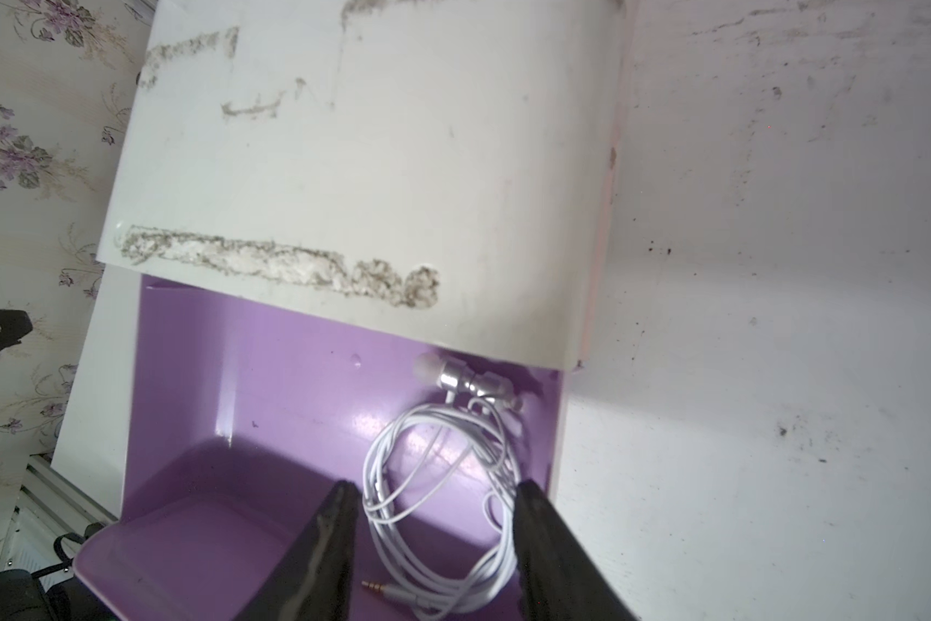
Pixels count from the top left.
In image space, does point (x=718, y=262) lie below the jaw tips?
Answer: No.
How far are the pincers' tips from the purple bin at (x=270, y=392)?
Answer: My estimate: 13.7 cm.
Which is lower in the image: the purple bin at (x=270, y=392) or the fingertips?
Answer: The fingertips are lower in the image.
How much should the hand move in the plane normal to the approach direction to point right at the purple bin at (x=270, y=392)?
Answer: Shift 8.8 cm left and 4.8 cm down.
